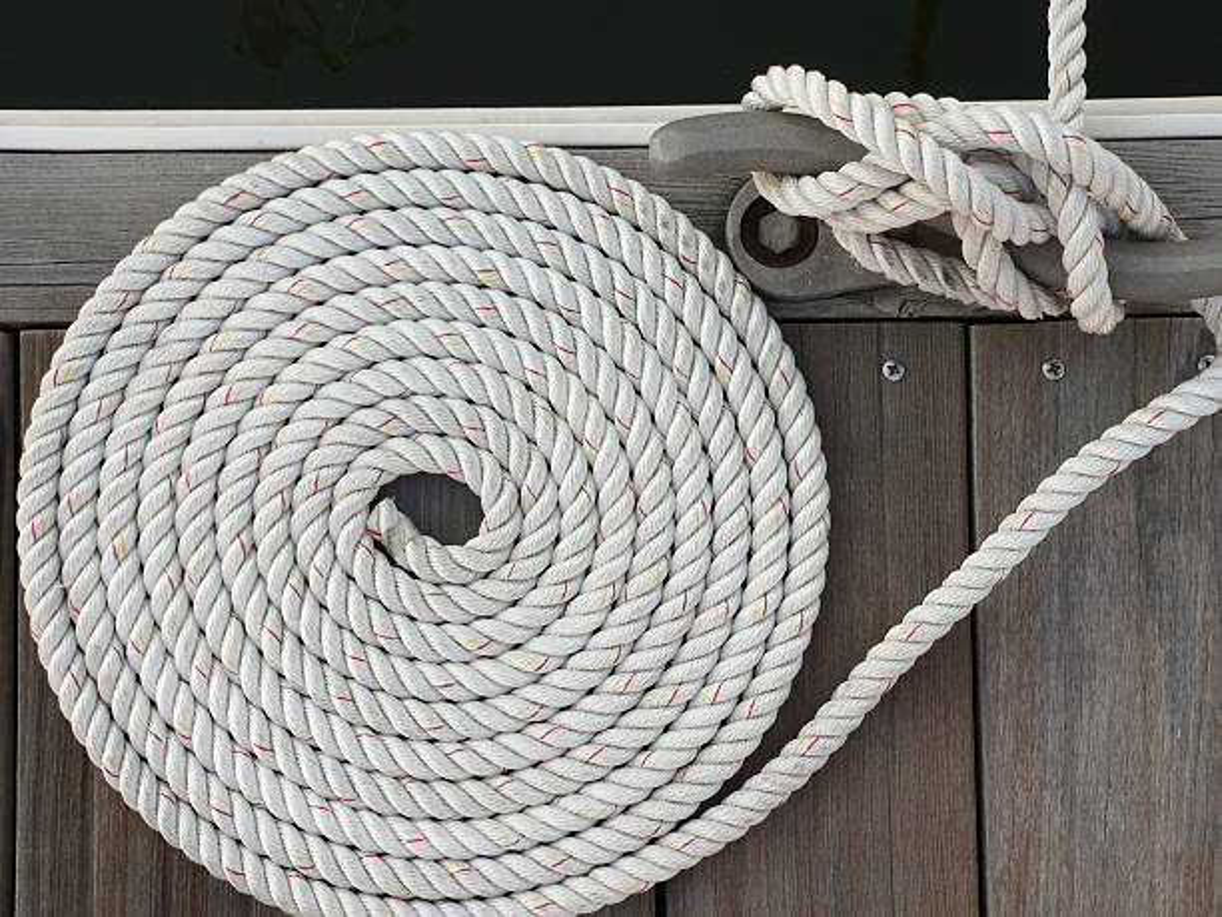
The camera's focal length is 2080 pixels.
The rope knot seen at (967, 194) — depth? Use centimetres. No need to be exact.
It's 90 centimetres away.
